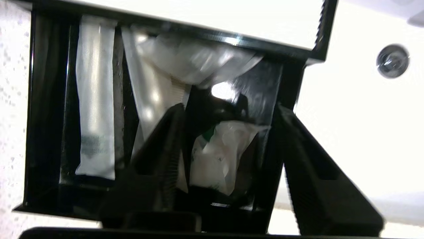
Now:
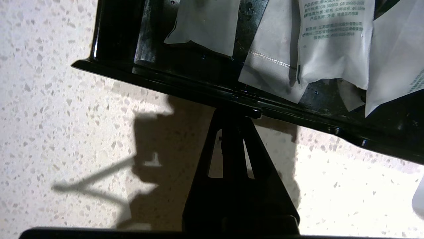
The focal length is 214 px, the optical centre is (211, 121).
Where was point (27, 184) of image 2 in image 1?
out of view
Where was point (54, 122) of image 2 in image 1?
[0, 175]
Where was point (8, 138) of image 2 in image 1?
out of view
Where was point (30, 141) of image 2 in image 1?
out of view
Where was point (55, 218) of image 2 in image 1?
out of view
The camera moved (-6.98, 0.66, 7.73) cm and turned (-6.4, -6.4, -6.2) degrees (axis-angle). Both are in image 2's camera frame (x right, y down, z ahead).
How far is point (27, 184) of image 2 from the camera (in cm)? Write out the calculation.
Same point in image 1: out of view, so can't triangulate
Estimated depth ≈ 17.2 cm
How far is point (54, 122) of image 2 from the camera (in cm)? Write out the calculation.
Same point in image 1: (0, 175)
Lens distortion: small
Corrected for the turn = (0, 175) rotated by (6.4, 6.4, 6.2) degrees = (42, 127)
Shift in x = 42 − 54 = -12 px
Pixels from centre = 42 − 211 = -169 px
Depth = (focal length × move right − pixels from centre × move ahead) / shift = (214 × (-6.98) − (-169) × 7.73) / (-12) = (-1493.72 − (-1306.37)) / (-12) = -187.35 / (-12) = 15.6 cm
